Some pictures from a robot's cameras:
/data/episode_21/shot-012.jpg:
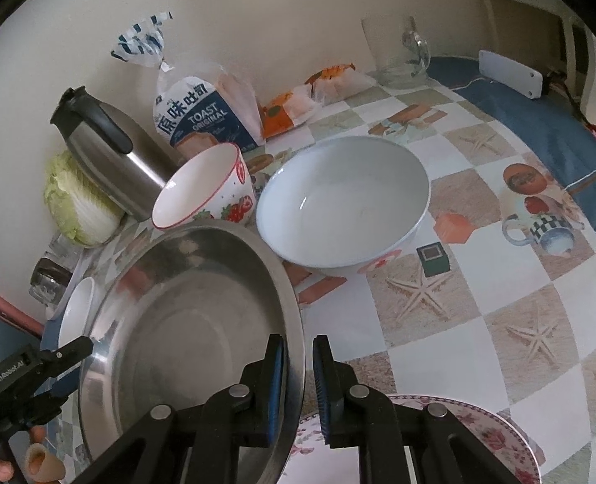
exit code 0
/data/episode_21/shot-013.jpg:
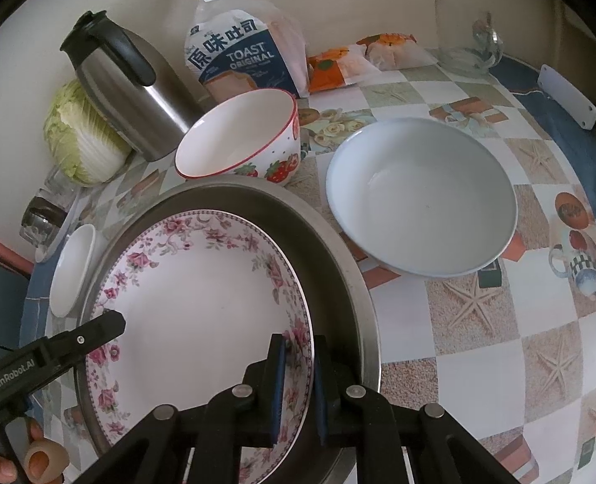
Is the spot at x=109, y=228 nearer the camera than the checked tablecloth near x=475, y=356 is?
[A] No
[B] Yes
[A]
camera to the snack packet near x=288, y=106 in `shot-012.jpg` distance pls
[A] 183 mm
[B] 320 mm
[B]
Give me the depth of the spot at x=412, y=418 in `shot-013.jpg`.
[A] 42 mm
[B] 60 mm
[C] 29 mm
[B]
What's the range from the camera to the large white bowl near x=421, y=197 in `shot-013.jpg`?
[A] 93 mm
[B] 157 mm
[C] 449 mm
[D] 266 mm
[B]
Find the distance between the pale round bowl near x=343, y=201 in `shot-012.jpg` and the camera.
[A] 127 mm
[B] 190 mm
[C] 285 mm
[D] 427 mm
[B]
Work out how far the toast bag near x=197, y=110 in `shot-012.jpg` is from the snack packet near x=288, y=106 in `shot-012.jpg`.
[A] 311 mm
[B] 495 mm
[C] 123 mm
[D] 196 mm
[C]
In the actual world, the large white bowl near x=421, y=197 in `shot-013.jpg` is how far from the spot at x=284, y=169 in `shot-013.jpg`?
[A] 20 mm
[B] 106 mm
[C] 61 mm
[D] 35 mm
[B]
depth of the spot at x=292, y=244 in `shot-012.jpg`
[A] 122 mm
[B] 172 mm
[B]
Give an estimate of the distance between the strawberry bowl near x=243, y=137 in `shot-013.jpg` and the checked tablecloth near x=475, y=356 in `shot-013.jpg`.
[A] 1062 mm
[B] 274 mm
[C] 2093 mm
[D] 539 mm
[B]
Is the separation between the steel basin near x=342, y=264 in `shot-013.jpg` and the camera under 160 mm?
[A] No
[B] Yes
[B]
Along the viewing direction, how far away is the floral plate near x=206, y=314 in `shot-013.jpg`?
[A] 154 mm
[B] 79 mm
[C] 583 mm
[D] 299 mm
[A]
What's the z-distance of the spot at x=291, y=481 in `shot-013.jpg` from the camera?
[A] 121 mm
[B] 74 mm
[B]
